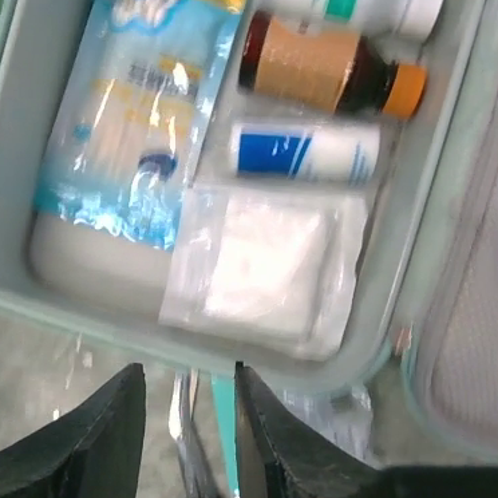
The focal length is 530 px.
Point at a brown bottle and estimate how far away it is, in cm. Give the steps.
Pixel: (325, 67)
Endpoints: (245, 44), (422, 92)
Size in pixels = √((422 − 245)² + (92 − 44)²) = 183 px
Real size ≈ 9.9 cm
Depth = focal length × real size / size in pixels = 530 × 9.9 / 183 = 28.7 cm
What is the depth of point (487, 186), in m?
0.235
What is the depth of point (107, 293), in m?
0.332
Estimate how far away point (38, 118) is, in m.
0.303
